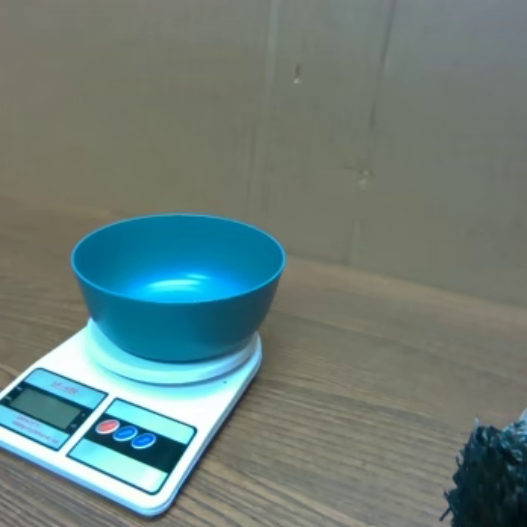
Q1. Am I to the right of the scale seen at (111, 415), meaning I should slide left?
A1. Yep

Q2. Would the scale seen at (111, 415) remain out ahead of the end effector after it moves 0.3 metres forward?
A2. Nope

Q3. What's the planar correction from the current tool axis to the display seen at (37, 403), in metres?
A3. 0.135 metres to the left / 0.158 metres down

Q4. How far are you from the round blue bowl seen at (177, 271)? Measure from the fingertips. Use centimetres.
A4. 37.8 centimetres

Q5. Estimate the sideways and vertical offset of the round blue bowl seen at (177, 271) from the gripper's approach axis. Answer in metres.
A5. 0.048 metres to the left / 0.125 metres down

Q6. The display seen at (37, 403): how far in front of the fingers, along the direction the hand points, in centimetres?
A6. 20.3 centimetres

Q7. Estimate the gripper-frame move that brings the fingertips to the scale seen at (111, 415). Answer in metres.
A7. 0.080 metres to the left / 0.160 metres down / 0.193 metres forward

